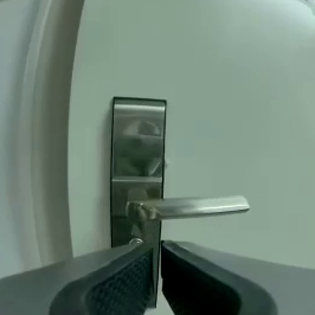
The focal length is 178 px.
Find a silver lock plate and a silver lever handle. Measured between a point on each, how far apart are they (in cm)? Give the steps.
Silver lock plate: at (137, 151), depth ~ 22.1 cm
Silver lever handle: at (198, 206), depth ~ 17.9 cm
Gap in the image plane ~ 8.9 cm
Depth gap = 22.1 - 17.9 = 4.2 cm
Distance = sqrt(gap in the image plane**2 + depth gap**2) = sqrt(8.9**2 + 4.2**2) = 9.8 cm
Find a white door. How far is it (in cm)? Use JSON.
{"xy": [287, 67], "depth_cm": 25.2}
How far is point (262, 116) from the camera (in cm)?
25.0
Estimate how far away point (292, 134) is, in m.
0.259
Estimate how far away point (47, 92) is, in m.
0.256
